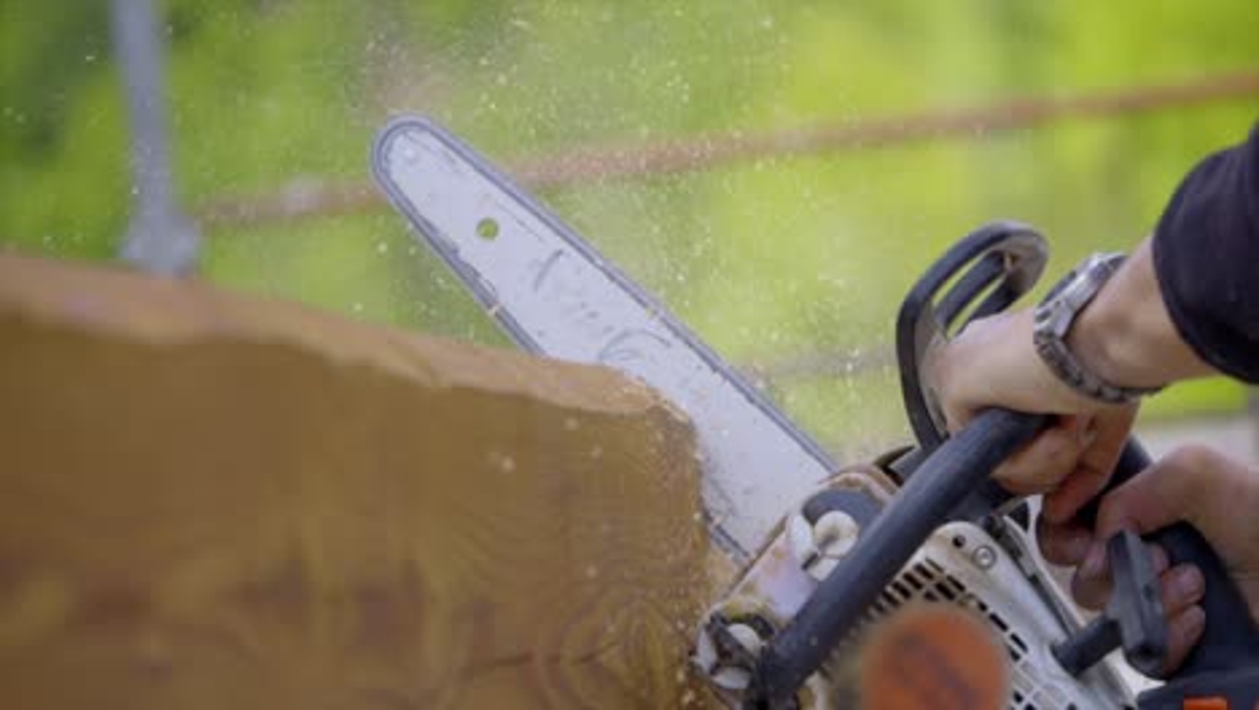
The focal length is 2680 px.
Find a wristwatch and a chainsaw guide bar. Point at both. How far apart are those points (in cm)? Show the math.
Wristwatch: at (1061, 326), depth ≈ 127.1 cm
Chainsaw guide bar: at (598, 324), depth ≈ 152.3 cm
Gap in the image plane ≈ 22.3 cm
Depth gap = 152.3 - 127.1 = 25.2 cm
Straight-line distance = √(gap in the image plane² + depth gap²) = √(22.3² + 25.2²) = 33.7 cm
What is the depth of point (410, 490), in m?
1.090
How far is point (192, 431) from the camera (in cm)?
95.1
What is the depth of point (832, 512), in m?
1.332
